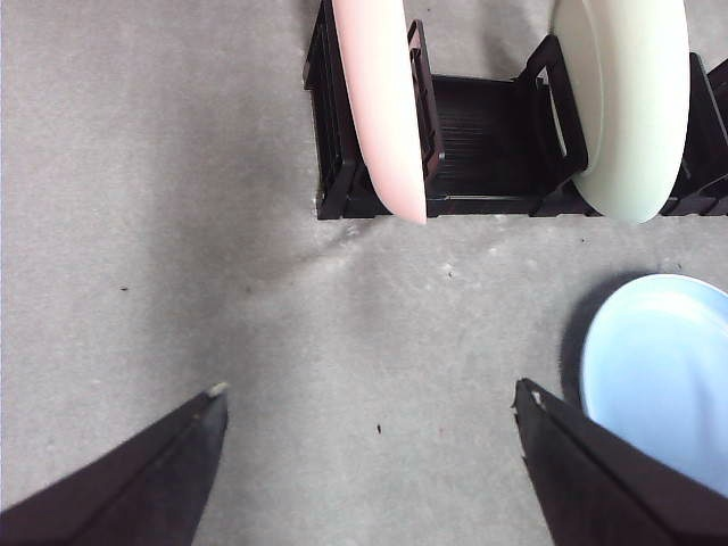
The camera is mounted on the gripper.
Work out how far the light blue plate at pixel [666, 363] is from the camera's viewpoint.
40.0 cm.

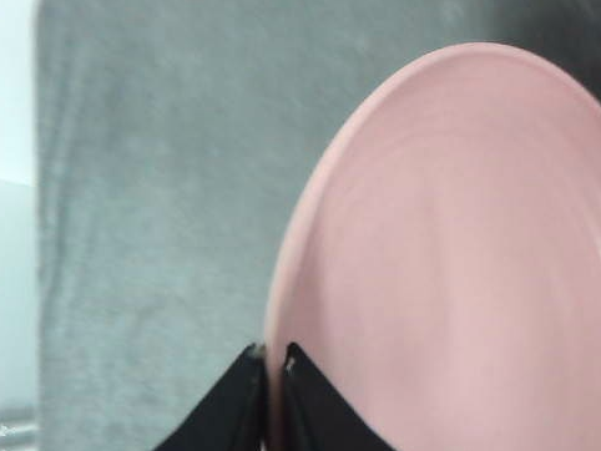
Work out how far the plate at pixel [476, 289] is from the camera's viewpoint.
21.2 cm.

